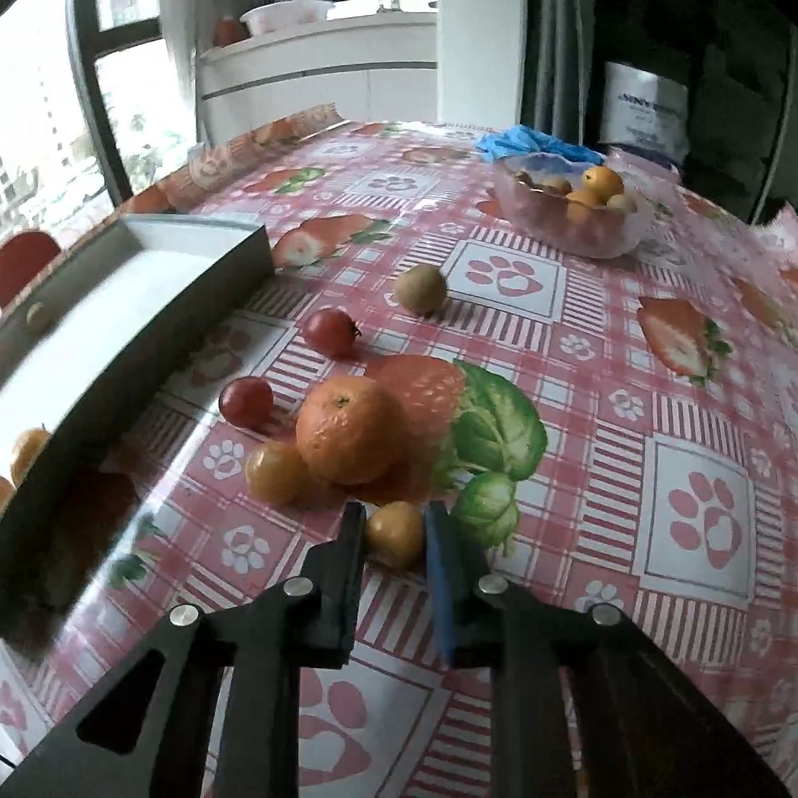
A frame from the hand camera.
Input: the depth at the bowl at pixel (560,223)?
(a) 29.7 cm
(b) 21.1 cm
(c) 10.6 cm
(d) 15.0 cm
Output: (b) 21.1 cm
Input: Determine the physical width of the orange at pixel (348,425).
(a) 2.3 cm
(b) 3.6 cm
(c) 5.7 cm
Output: (b) 3.6 cm
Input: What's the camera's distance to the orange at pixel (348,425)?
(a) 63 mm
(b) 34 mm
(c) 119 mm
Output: (c) 119 mm
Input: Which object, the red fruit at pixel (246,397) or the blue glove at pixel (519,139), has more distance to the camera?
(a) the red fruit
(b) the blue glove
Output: (b) the blue glove
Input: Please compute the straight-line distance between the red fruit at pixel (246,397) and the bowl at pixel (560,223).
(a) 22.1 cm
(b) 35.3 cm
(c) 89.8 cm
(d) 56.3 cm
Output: (a) 22.1 cm
